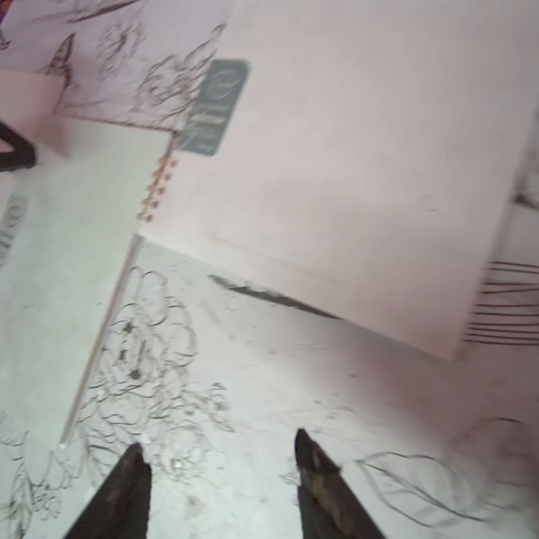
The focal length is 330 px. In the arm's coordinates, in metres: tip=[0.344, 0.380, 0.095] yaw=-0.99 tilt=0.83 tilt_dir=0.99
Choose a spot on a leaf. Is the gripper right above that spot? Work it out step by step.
Leaf: at (21, 491)
Where the gripper would land: (287, 427)
Error right in the picture: about -0.188 m
Error up in the picture: about -0.050 m
Picture right, in the arm's axes = (cos(yaw), sin(yaw)) = (cos(-0.99), sin(-0.99)) = (0.549, -0.836)
Picture up, in the arm's axes = (-sin(yaw), cos(yaw)) = (0.836, 0.549)
Move = error right * picture right + error up * picture up = -0.188 * (0.549, -0.836) + (-0.050) * (0.836, 0.549) = (-0.145, 0.130) m
New position = tip + move = (0.344, 0.380) + (-0.145, 0.130) = (0.199, 0.510) m
Length of the move = sqrt((-0.145)^2 + 0.130^2) = 0.195 m
Lined up (within 0.02 m)? 0.195 >= 0.02, so no
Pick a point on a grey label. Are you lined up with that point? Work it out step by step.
Grey label: at (215, 105)
Where the gripper would land: (287, 427)
Error right in the picture: about -0.038 m
Error up in the picture: about 0.188 m
Picture right, in the arm's axes = (cos(yaw), sin(yaw)) = (cos(-0.99), sin(-0.99)) = (0.549, -0.836)
Picture up, in the arm's axes = (-sin(yaw), cos(yaw)) = (0.836, 0.549)
Move = error right * picture right + error up * picture up = -0.038 * (0.549, -0.836) + 0.188 * (0.836, 0.549) = (0.136, 0.135) m
New position = tip + move = (0.344, 0.380) + (0.136, 0.135) = (0.480, 0.515) m
Length of the move = sqrt(0.136^2 + 0.135^2) = 0.192 m
Lined up (within 0.02 m)? 0.192 >= 0.02, so no
